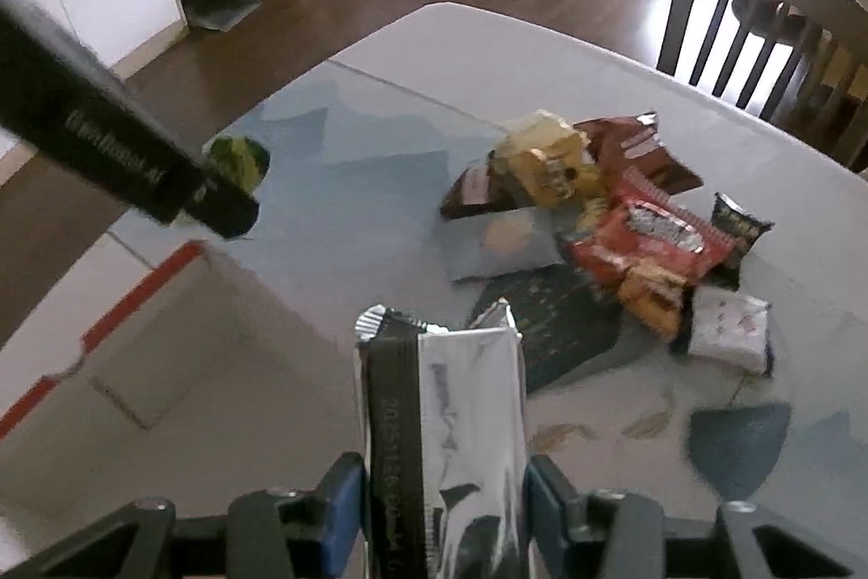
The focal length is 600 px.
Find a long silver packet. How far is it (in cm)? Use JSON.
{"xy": [440, 396], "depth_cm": 14.1}
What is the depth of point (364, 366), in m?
0.142
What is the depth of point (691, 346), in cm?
39.5
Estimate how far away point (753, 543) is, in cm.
7.4
